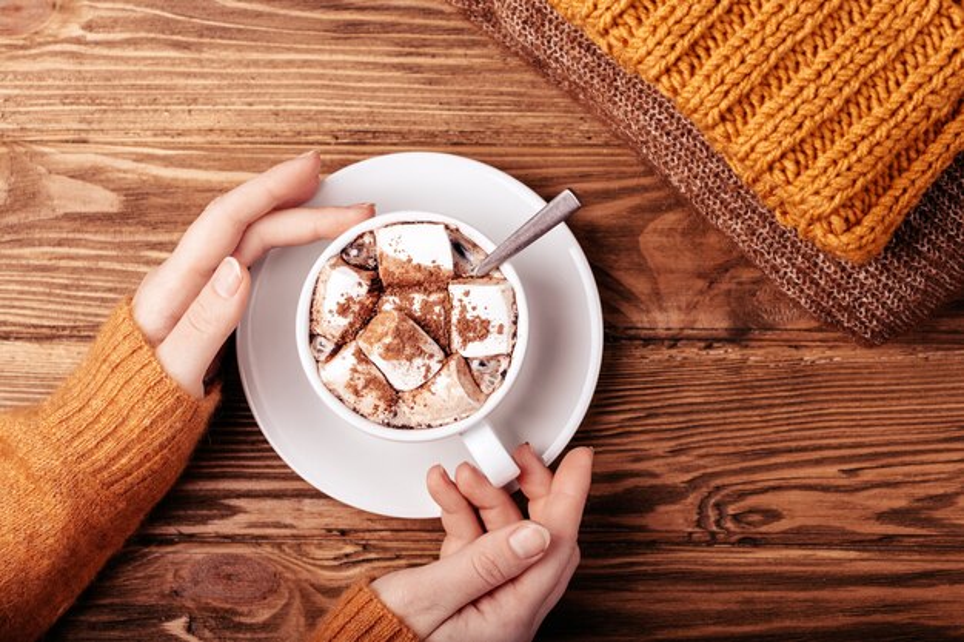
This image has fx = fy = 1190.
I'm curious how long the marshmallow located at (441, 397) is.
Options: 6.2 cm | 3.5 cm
3.5 cm
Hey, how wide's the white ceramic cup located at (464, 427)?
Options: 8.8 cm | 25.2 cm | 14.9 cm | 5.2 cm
8.8 cm
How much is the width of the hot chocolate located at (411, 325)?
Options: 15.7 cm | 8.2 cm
8.2 cm
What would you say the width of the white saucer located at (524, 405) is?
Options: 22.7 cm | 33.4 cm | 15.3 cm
15.3 cm
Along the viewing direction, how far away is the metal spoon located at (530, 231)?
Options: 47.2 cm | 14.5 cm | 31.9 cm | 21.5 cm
47.2 cm
